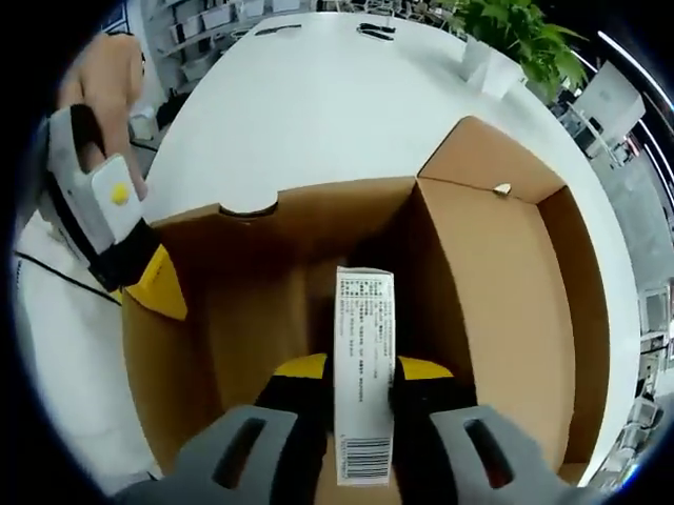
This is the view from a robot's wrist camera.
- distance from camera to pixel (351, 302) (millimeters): 102
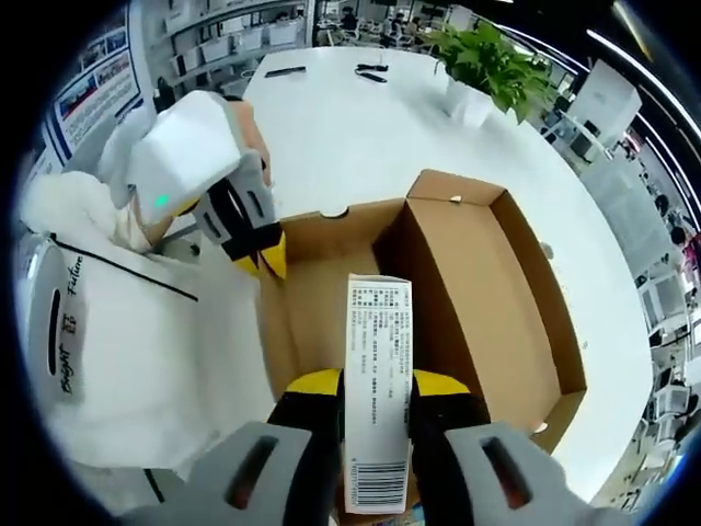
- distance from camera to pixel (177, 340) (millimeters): 141
